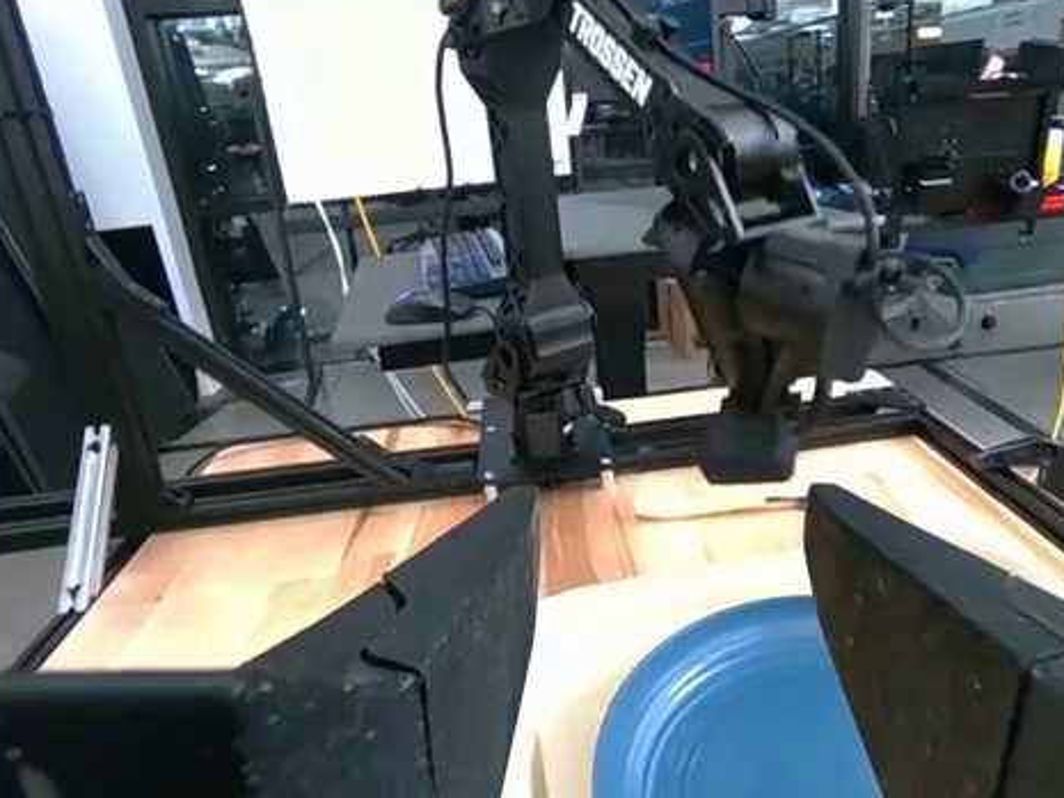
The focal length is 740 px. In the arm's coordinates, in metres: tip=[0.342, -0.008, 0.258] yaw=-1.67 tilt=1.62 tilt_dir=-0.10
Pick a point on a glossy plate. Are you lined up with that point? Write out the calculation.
Glossy plate: at (726, 725)
Spot straight below the gripper: below the picture
Offset right in the picture ≈ 0.035 m
Offset up in the picture ≈ 0.230 m
Picture right, in the arm's axes = (cos(yaw), sin(yaw)) = (cos(-1.67), sin(-1.67)) = (-0.099, -0.995)
Picture up, in the arm's axes = (-sin(yaw), cos(yaw)) = (0.995, -0.099)
Move = offset right × picture right + offset up × picture up = 0.035 × (-0.099, -0.995) + 0.230 × (0.995, -0.099) = (0.225, -0.058) m
Goal = tip + move = (0.342, -0.008) + (0.225, -0.058) = (0.567, -0.066) m
Length of the move = √(0.225² + (-0.058)²) = 0.232 m
Lined up (within 0.02 m)? 0.232 ≥ 0.02, so no
